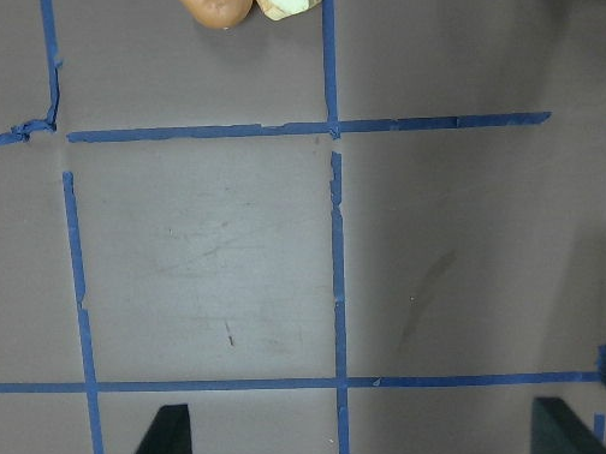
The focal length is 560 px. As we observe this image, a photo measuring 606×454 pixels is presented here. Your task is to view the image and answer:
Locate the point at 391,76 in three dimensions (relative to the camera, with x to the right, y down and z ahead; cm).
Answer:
(7.5, -12.8, 46.7)

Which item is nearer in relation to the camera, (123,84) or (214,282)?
(123,84)

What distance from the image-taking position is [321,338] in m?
0.519

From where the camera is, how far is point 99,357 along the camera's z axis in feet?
1.758

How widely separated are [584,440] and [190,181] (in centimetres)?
41.7

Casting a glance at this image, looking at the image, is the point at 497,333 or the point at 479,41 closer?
the point at 479,41

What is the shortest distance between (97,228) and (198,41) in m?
0.190

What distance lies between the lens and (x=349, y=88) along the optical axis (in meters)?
0.471

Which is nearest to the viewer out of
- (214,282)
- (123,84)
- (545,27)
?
(545,27)

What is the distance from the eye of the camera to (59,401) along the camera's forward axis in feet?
1.796

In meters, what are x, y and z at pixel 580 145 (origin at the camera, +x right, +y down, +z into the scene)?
(0.237, -0.069, 0.469)

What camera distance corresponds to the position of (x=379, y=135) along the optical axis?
1.568 ft

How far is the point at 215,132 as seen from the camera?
1.591ft

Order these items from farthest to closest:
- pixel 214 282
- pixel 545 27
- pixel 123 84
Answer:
1. pixel 214 282
2. pixel 123 84
3. pixel 545 27

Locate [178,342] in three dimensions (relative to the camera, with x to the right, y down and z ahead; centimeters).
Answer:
(-11.6, 10.9, 52.8)

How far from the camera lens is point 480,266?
49.6 cm

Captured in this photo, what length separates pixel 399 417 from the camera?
0.531 meters

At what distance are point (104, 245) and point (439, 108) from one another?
0.322 m

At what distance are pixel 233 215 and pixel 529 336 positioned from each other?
29.1 centimetres

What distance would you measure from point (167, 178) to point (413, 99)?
0.225 m

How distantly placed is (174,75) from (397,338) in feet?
1.008

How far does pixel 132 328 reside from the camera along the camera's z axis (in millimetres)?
528

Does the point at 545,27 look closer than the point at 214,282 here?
Yes
